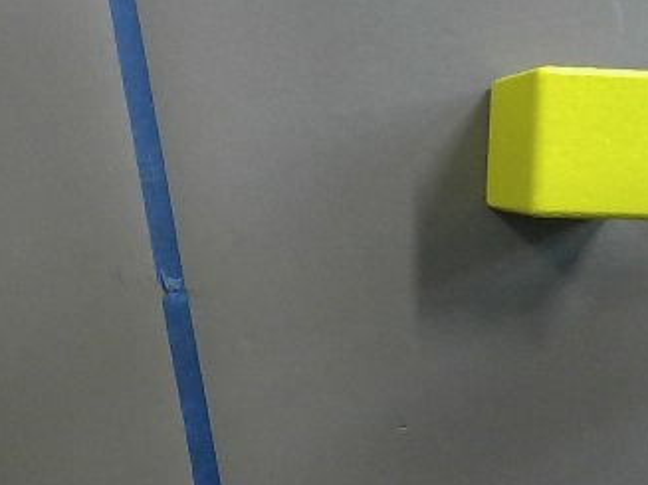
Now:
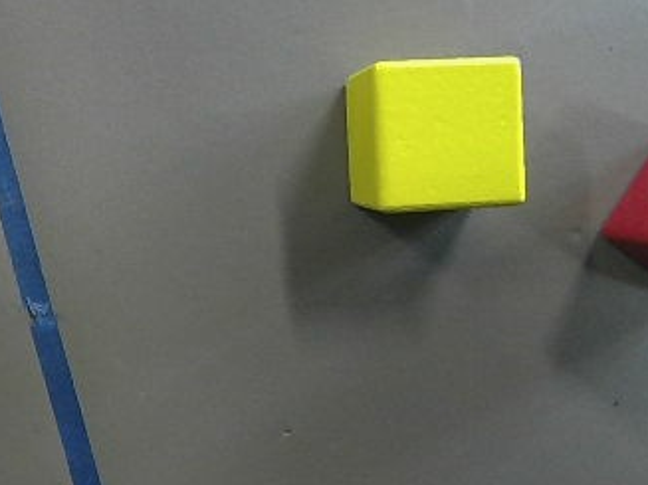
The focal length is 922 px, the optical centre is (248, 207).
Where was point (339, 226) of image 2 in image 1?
[472, 228]
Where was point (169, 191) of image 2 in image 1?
[308, 178]
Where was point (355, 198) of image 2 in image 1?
[493, 201]
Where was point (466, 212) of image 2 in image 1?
[599, 224]
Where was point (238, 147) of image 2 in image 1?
[380, 141]
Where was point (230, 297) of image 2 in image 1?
[359, 289]
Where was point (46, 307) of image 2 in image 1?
[179, 283]
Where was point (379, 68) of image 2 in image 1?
[542, 72]
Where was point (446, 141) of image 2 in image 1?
[603, 151]
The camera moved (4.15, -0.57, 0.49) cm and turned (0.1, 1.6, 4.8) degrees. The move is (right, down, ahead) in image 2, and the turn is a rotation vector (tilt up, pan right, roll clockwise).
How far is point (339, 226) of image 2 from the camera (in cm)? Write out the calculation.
Match in image 1: (472, 228)
Lens distortion: small
Without the rotation = (472, 228) rotated by (-0.1, -1.6, -4.8) degrees = (446, 212)
Shift in x = 446 - 339 = 107 px
Pixels from centre = 446 - 248 = 198 px
Depth = (focal length × move right - pixels from centre × move ahead) / shift = (922 × 4.15 - 198 × 0.49) / 107 = (3826.3 - 97.02) / 107 = 3729.28 / 107 = 34.9 cm
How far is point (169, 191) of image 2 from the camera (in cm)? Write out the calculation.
Match in image 1: (308, 178)
Lens distortion: small
Without the rotation = (308, 178) rotated by (-0.1, -1.6, -4.8) degrees = (280, 176)
Shift in x = 280 - 169 = 111 px
Pixels from centre = 280 - 248 = 32 px
Depth = (focal length × move right - pixels from centre × move ahead) / shift = (922 × 4.15 - 32 × 0.49) / 111 = (3826.3 - 15.68) / 111 = 3810.62 / 111 = 34.3 cm
